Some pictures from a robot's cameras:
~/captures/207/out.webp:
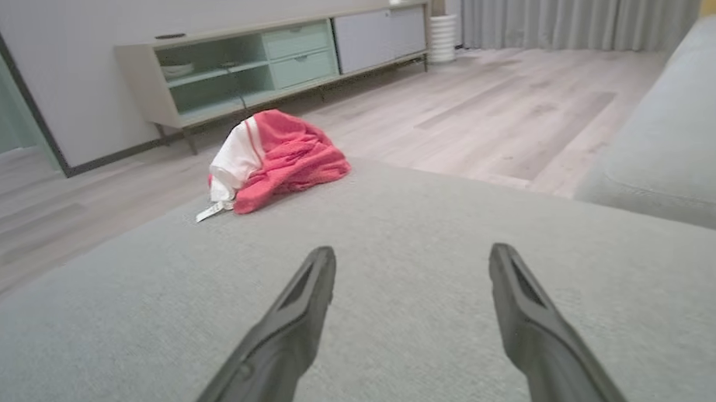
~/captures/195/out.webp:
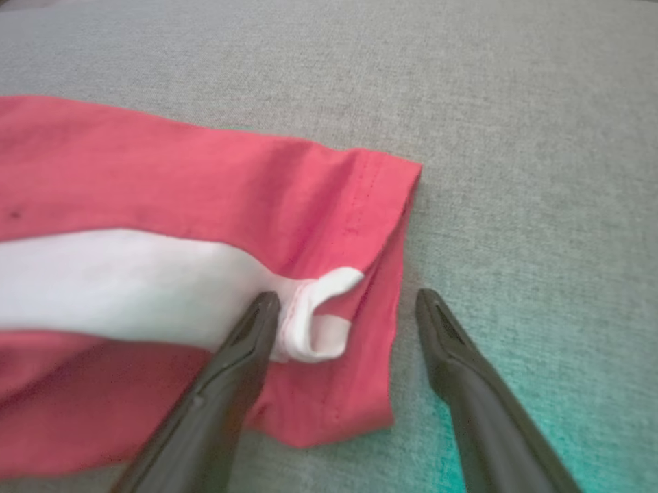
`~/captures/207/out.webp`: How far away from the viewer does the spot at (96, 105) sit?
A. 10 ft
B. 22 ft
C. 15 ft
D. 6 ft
D.
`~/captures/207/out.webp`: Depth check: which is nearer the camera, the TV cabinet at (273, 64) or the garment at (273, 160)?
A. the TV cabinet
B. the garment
B.
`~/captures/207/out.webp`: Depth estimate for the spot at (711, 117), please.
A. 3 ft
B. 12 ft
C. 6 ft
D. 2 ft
D.
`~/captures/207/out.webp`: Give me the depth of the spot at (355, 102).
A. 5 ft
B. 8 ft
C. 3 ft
B.
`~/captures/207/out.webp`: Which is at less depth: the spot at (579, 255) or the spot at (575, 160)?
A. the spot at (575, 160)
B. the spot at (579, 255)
B.
